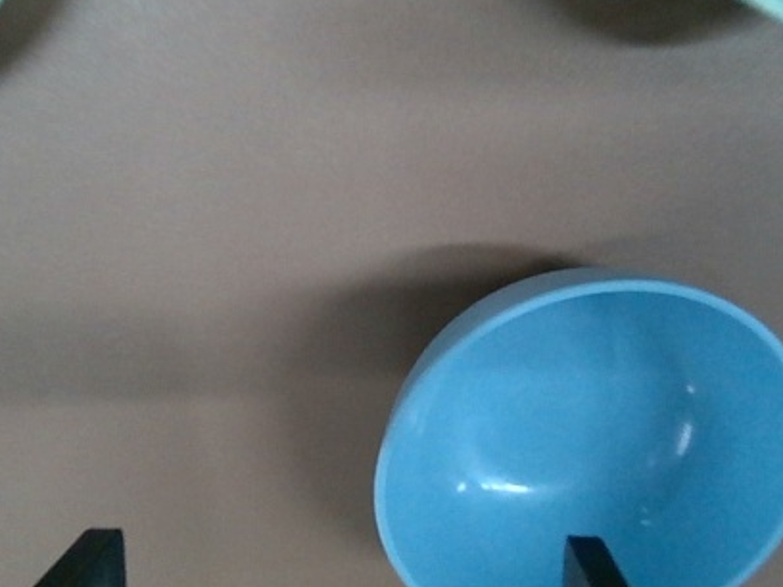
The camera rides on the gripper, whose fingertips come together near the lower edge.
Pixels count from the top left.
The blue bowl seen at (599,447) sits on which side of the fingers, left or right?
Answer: right
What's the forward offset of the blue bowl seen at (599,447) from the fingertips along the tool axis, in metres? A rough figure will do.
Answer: 0.11 m
